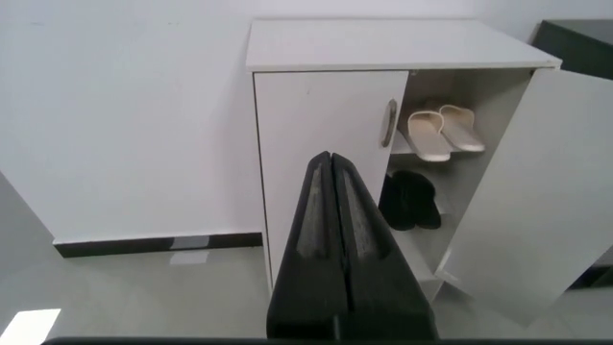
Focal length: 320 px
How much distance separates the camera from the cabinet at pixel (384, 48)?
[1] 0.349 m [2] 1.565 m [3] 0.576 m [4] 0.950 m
[3]

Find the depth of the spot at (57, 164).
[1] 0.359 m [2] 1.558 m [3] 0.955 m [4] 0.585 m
[3]

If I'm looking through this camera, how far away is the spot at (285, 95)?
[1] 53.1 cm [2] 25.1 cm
[1]

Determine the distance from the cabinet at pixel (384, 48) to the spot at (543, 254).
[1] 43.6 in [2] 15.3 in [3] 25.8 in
[3]

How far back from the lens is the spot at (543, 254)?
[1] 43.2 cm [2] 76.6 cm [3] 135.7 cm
[2]

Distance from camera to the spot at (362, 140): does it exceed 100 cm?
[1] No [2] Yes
[1]

